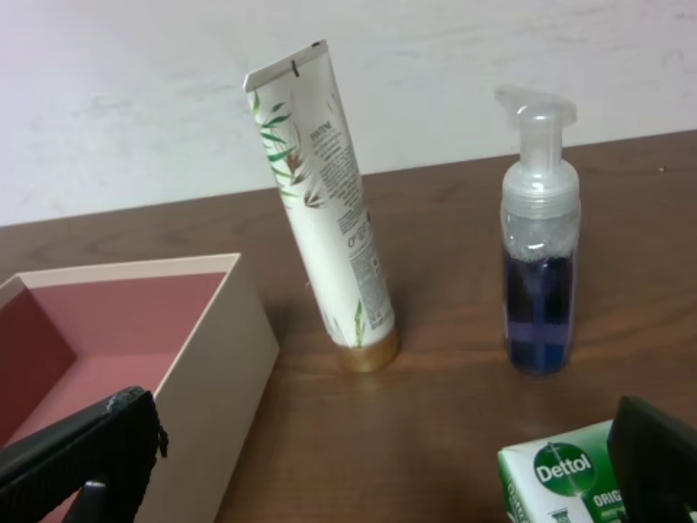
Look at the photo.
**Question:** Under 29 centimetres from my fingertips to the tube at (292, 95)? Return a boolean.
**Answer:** true

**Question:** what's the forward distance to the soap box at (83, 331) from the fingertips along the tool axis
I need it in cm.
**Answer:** 25.2 centimetres

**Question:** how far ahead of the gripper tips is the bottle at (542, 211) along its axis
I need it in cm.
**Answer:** 16.9 centimetres

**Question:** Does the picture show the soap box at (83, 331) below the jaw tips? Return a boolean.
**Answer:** false

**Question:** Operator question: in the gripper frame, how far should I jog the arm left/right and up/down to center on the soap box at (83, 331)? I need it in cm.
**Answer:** left: 24.4 centimetres; down: 14.3 centimetres

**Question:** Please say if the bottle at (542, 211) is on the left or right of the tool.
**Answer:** right

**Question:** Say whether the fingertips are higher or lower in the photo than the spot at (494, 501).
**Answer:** higher

